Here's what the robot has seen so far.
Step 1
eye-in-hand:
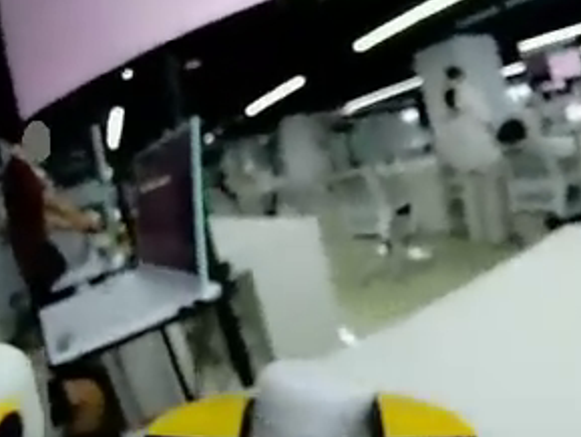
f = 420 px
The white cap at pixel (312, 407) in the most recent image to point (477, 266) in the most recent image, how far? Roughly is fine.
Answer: Looks like 3.3 metres.
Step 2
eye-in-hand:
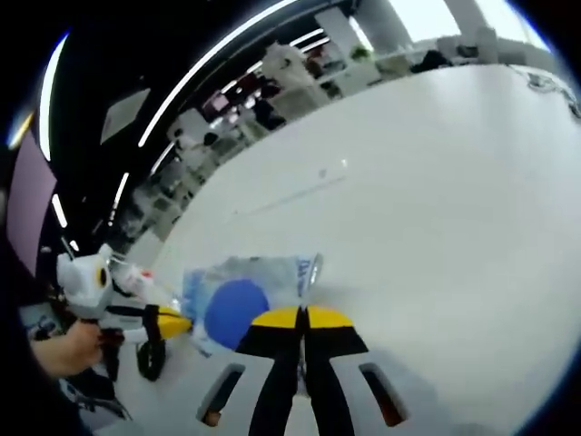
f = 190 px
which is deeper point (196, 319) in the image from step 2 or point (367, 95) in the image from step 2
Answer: It would be point (367, 95) in the image from step 2.
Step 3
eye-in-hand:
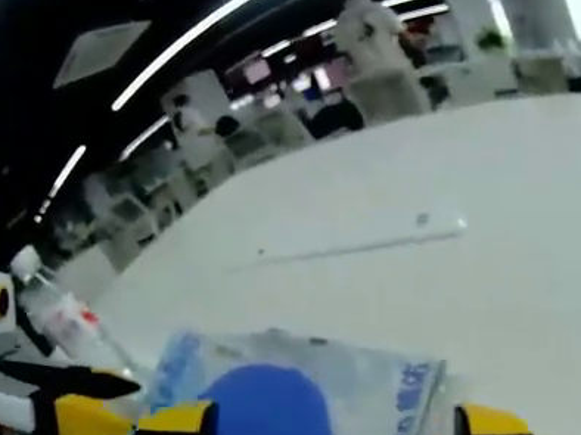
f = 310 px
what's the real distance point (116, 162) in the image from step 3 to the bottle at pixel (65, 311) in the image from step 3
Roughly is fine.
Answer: Somewhere around 5.5 metres.
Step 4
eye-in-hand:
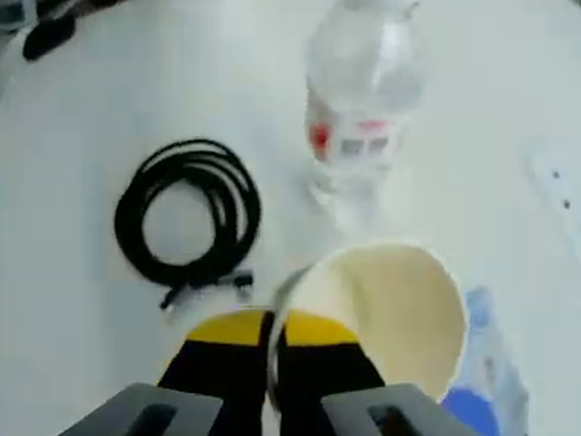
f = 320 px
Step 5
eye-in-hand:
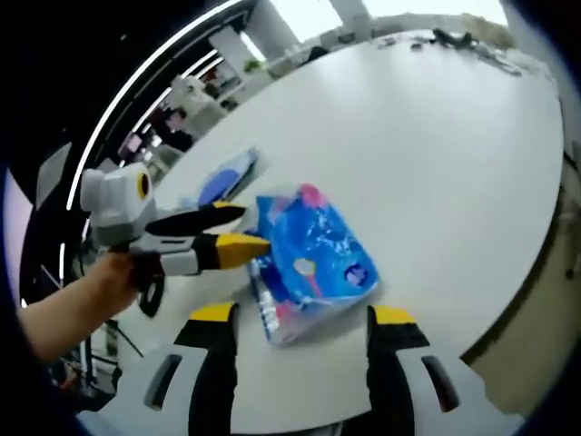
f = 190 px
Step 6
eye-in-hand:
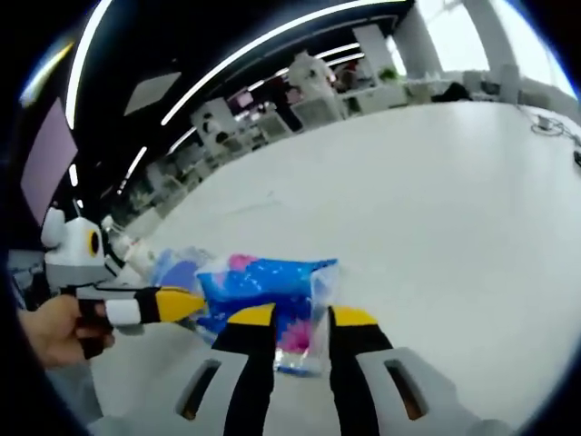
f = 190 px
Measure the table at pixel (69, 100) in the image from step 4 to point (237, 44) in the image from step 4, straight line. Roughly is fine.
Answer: Just about 0.2 metres.
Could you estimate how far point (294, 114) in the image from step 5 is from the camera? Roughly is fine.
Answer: Depth: 0.4 metres.
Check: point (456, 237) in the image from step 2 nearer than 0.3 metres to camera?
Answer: Yes
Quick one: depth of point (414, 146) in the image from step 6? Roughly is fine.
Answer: The depth is 0.3 metres.
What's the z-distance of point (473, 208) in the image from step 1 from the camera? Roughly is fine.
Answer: 3.4 metres from the camera.
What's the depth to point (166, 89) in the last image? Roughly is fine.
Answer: Estimated at 2.2 metres.
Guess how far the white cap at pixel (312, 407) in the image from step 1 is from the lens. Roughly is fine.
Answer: Roughly 0.1 metres.
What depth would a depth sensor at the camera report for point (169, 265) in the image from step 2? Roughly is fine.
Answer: Maybe 0.4 metres.
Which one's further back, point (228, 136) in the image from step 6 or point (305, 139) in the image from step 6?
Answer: Point (228, 136) in the image from step 6 is the more distant one.
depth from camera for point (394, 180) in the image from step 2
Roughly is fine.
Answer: Roughly 0.2 metres from the viewpoint.
